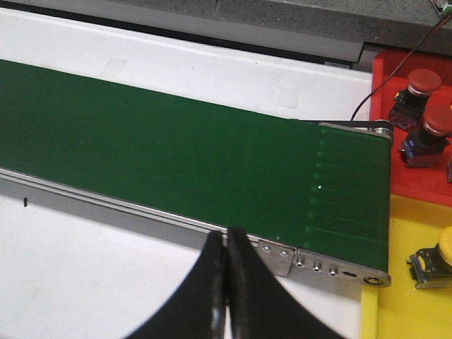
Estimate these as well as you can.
Q1. left/right + up/down from the tool axis to the red cap at pixel [424, 80]
A. 0.23 metres to the right, 0.01 metres up
B. 0.23 metres to the left, 0.01 metres up
A1. A.

Q2. If we only count the gripper's forward direction, how far is the red plastic tray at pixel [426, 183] from the fingertips?
A. 0.16 metres
B. 0.28 metres
A2. B.

Q3. Along the approach axis only, how far from the fingertips to the red cap at pixel [424, 80]?
A. 0.20 metres
B. 0.12 metres
C. 0.53 metres
D. 0.32 metres
A3. D.

